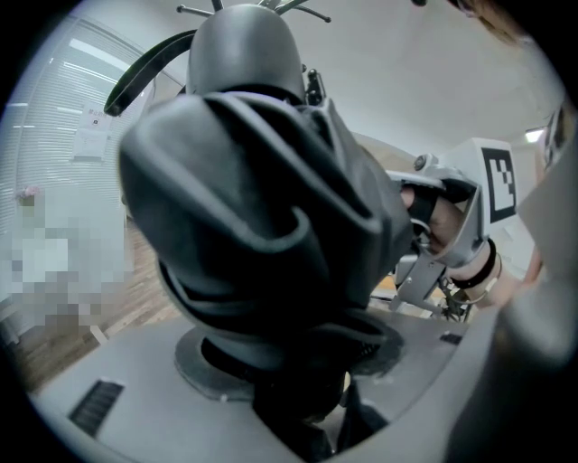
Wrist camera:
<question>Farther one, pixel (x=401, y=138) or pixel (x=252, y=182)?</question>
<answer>Pixel (x=401, y=138) is farther.</answer>
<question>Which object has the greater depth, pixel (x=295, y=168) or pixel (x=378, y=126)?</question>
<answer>Pixel (x=378, y=126) is further.</answer>
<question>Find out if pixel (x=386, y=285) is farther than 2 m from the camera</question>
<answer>Nope.</answer>
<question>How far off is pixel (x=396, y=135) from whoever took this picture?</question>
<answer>Looks like 1.418 m.</answer>
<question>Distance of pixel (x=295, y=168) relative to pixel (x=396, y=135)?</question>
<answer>I'd say 2.456 m.</answer>
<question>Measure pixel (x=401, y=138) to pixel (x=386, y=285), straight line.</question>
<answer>The distance is about 2.073 m.</answer>
